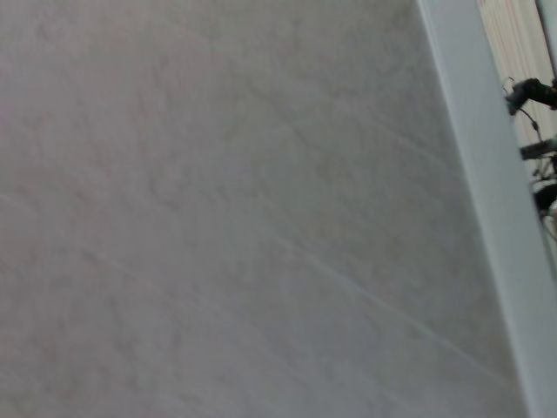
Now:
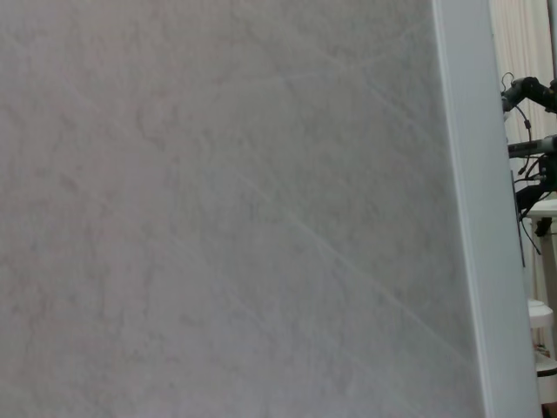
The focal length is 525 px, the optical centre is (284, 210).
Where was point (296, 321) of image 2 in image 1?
[332, 369]
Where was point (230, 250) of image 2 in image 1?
[255, 304]
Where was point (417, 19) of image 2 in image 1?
[414, 50]
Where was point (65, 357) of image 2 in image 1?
out of view
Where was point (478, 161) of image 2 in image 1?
[495, 183]
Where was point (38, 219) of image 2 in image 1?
[61, 297]
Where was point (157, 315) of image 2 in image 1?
[190, 380]
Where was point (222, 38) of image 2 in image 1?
[223, 95]
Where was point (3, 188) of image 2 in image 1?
[24, 270]
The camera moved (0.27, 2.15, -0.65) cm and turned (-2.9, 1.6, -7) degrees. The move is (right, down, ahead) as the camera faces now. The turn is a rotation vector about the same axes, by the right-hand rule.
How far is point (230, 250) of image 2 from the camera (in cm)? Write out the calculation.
Match in image 1: (255, 304)
Lens distortion: small
With the camera's turn undone = (255, 304) rotated by (2.9, -1.6, 7) degrees = (231, 272)
Disparity in y = 272 - 250 = 22 px
Pixels from centre = 272 - 210 = 62 px
Depth = (focal length * move down - pixels from centre * move ahead) / disparity = (525 * 2.15 - 62 * (-0.65)) / 22 = (1128.75 - (-40.3)) / 22 = 1169.05 / 22 = 53.1 cm
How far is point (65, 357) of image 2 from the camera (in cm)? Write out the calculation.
Match in image 1: out of view, so can't triangulate
Depth by eye ≈ 51.4 cm
